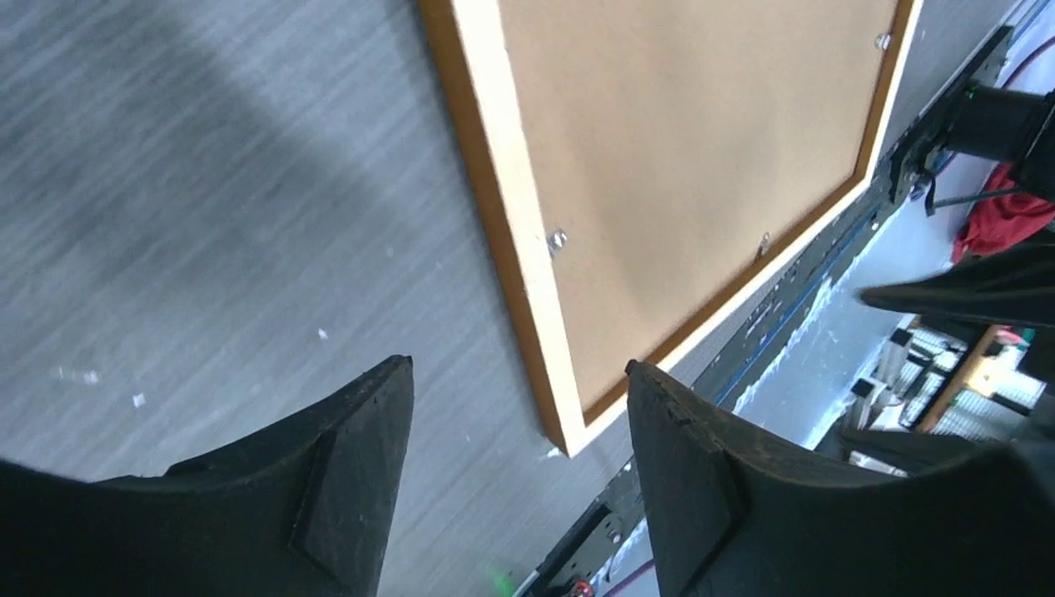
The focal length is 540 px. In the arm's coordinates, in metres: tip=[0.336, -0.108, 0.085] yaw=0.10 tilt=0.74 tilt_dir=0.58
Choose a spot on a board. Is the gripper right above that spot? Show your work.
Board: pixel (672, 121)
Going straight down, the gripper lands at: (398, 271)
Error right in the picture ≈ 0.143 m
Error up in the picture ≈ 0.034 m
Picture right, in the arm's axes = (cos(yaw), sin(yaw)) = (cos(0.10), sin(0.10)) = (0.995, 0.100)
Picture up, in the arm's axes = (-sin(yaw), cos(yaw)) = (-0.100, 0.995)
Move = error right × picture right + error up × picture up = 0.143 × (0.995, 0.100) + 0.034 × (-0.100, 0.995) = (0.139, 0.048) m
Goal = tip + move = (0.336, -0.108) + (0.139, 0.048) = (0.475, -0.060) m
Length of the move = √(0.139² + 0.048²) = 0.147 m
Lined up (within 0.02 m)? 0.147 ≥ 0.02, so no
